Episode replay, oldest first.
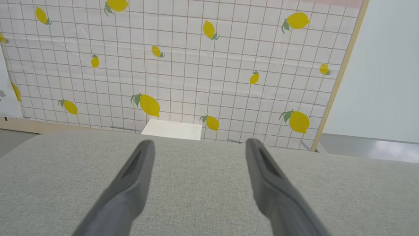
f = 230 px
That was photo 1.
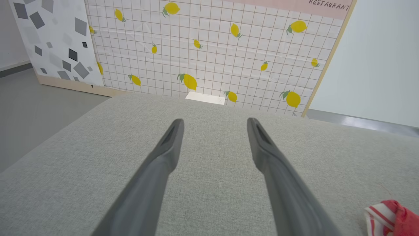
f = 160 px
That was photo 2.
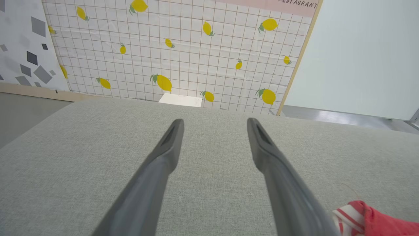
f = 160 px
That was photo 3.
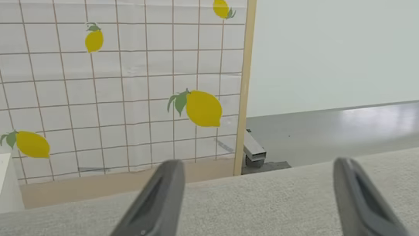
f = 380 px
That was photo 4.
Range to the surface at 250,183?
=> 32.5 cm
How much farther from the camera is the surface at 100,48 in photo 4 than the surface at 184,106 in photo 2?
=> 30.9 cm
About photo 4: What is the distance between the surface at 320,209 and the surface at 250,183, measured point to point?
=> 6.7 cm
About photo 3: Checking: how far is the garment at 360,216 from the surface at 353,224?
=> 1.2 cm
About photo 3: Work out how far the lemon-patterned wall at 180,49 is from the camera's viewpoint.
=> 78.7 cm
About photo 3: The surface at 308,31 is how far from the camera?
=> 72.8 cm
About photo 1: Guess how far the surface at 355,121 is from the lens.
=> 112.0 cm
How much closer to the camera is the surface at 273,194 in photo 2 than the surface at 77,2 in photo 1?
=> 68.1 cm
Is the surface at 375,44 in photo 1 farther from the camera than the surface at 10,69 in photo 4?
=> yep
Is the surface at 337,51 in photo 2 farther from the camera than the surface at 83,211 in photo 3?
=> yep
